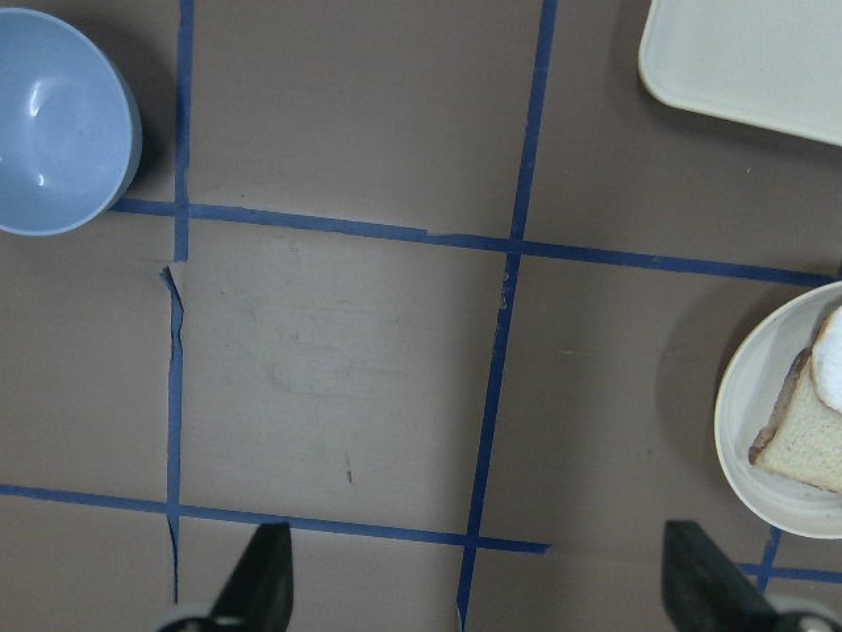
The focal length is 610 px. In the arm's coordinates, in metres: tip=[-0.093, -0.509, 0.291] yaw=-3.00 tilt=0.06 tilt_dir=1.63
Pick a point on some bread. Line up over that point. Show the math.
Bread: at (799, 444)
Going straight down, the gripper lands at: (445, 327)
Error right in the image ≈ 0.259 m
Error up in the image ≈ -0.090 m
Image right, in the arm's axes = (cos(yaw), sin(yaw)) = (cos(-3.00), sin(-3.00)) = (-0.990, -0.141)
Image up, in the arm's axes = (-sin(yaw), cos(yaw)) = (0.141, -0.990)
Move = error right * image right + error up * image up = 0.259 * (-0.990, -0.141) + (-0.090) * (0.141, -0.990) = (-0.269, 0.053) m
Target = tip + move = (-0.093, -0.509) + (-0.269, 0.053) = (-0.362, -0.456) m
Length of the move = sqrt((-0.269)^2 + 0.053^2) = 0.274 m
Already lined up (within 0.02 m)? 0.274 >= 0.02, so no
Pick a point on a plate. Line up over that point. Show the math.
Plate: at (805, 510)
Going straight down, the gripper lands at: (445, 327)
Error right in the image ≈ 0.275 m
Error up in the image ≈ -0.148 m
Image right, in the arm's axes = (cos(yaw), sin(yaw)) = (cos(-3.00), sin(-3.00)) = (-0.990, -0.141)
Image up, in the arm's axes = (-sin(yaw), cos(yaw)) = (0.141, -0.990)
Move = error right * image right + error up * image up = 0.275 * (-0.990, -0.141) + (-0.148) * (0.141, -0.990) = (-0.293, 0.108) m
Target = tip + move = (-0.093, -0.509) + (-0.293, 0.108) = (-0.386, -0.401) m
Length of the move = sqrt((-0.293)^2 + 0.108^2) = 0.312 m
Already lined up (within 0.02 m)? 0.312 >= 0.02, so no
